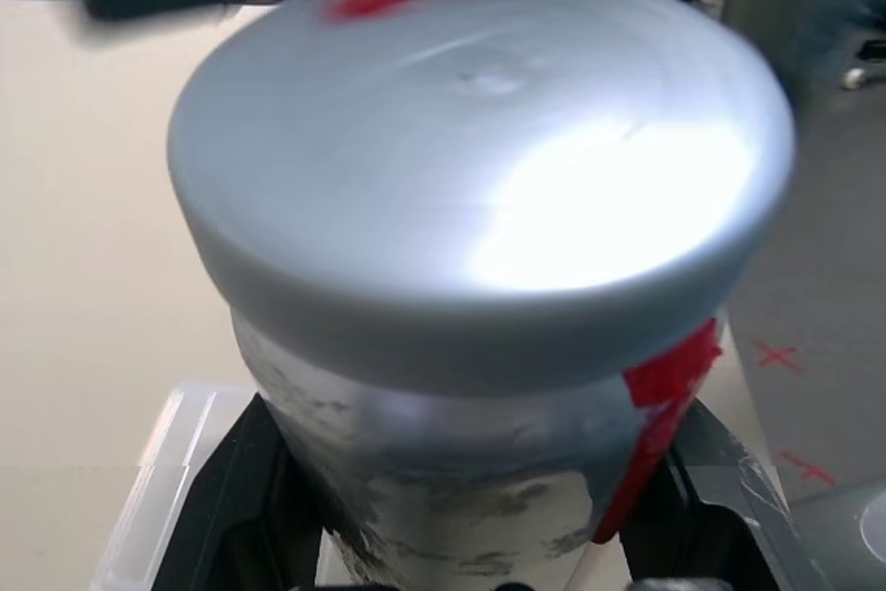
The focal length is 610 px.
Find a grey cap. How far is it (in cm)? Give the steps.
Location: (502, 181)
Endpoints: (173, 182), (784, 182)
Span in the image = 784 − 173 = 611 px
True span ≈ 5.7 cm
Depth = focal length × true span ÷ span in the image = 610 × 5.7 ÷ 611 = 5.7 cm
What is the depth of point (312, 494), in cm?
9.5
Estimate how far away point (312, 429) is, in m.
0.071
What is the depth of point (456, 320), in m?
0.051
